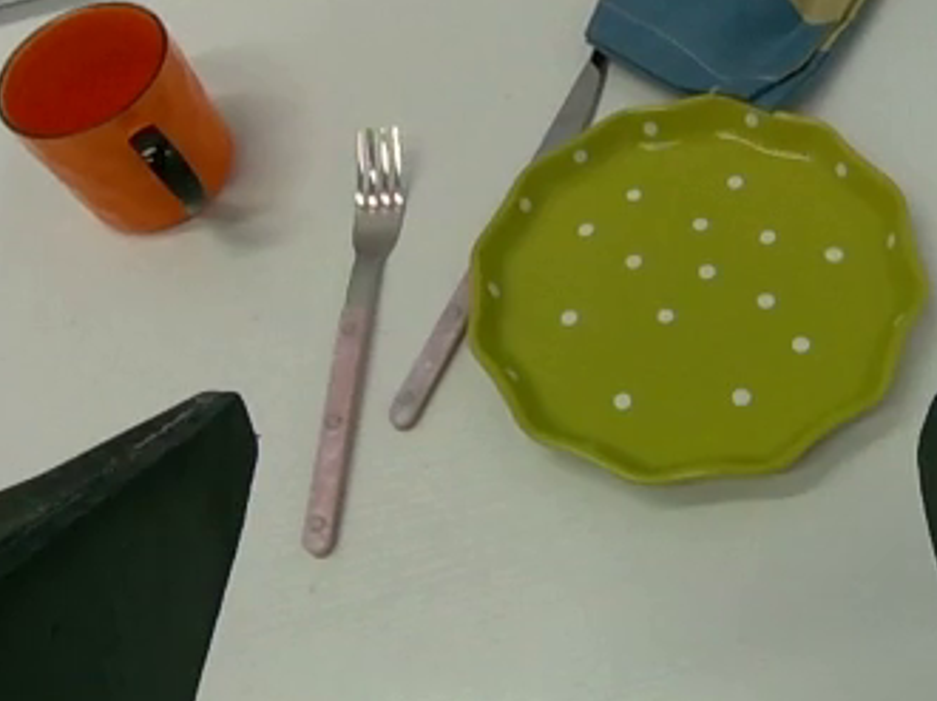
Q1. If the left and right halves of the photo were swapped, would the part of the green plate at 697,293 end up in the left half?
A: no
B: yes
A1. B

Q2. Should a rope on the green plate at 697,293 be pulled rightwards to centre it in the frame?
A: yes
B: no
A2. B

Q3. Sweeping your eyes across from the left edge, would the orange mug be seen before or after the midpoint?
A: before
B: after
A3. A

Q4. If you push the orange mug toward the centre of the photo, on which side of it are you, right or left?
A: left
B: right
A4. A

